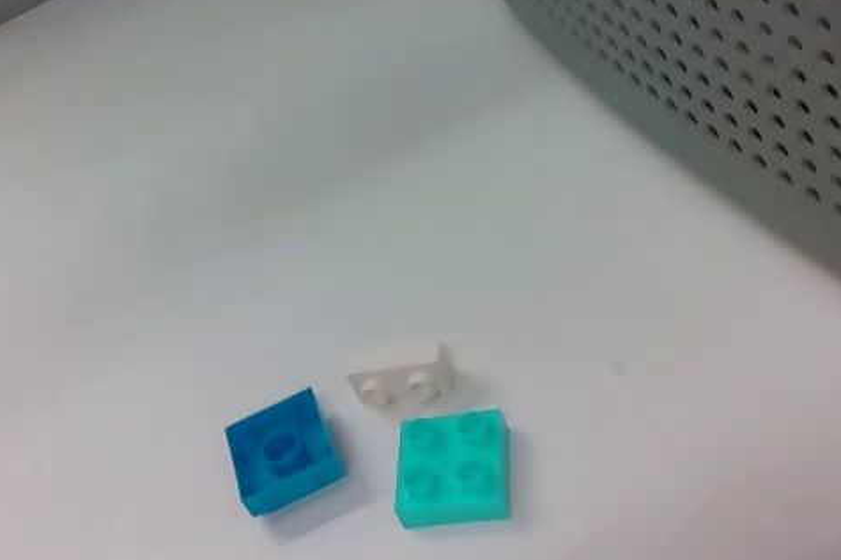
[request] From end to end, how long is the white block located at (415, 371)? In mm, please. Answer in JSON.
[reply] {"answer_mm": 33}
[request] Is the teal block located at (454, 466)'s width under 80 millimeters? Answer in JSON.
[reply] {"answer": true}
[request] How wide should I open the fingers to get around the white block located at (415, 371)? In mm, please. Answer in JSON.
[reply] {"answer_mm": 17}
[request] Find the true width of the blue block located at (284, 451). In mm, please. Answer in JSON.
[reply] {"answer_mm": 32}
